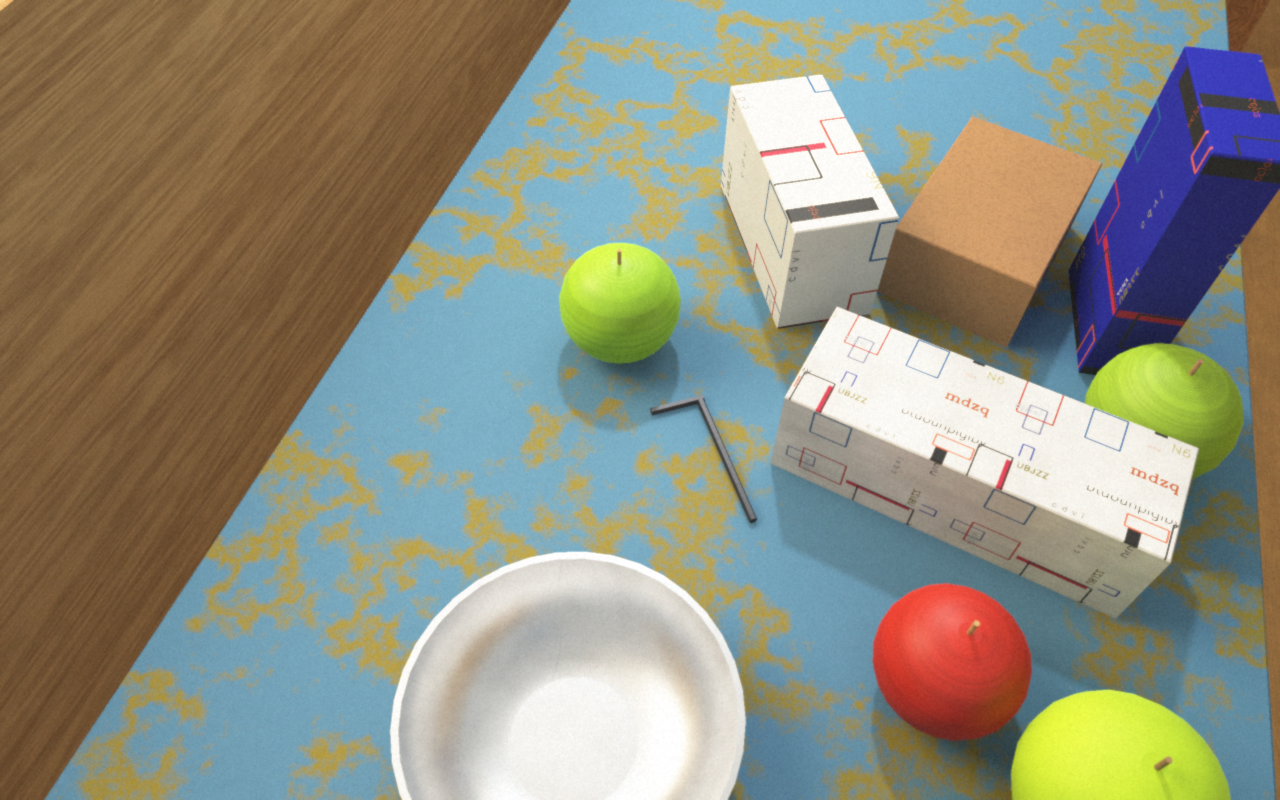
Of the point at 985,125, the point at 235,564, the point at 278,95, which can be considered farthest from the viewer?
the point at 278,95

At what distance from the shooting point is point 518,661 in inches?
18.12

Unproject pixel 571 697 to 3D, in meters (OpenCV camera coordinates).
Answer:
(-0.032, 0.140, 0.454)

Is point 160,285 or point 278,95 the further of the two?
point 278,95

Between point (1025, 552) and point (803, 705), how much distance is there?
135 mm

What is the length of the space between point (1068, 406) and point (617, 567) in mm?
239

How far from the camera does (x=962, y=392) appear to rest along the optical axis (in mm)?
488

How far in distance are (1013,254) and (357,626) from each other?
16.30 inches

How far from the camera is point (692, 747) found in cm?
43.1

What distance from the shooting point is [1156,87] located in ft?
2.433

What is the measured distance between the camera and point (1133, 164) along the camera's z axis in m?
0.539

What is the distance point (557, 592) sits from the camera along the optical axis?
1.520 ft

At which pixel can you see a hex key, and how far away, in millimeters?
(718,445), 538 millimeters

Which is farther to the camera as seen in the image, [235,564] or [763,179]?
[763,179]

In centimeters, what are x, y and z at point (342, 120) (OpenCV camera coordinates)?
(-24.3, -22.9, 78.9)

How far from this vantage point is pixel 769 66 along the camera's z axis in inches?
29.69

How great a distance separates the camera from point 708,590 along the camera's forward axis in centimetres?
49.1

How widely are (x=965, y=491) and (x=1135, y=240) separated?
0.176 meters
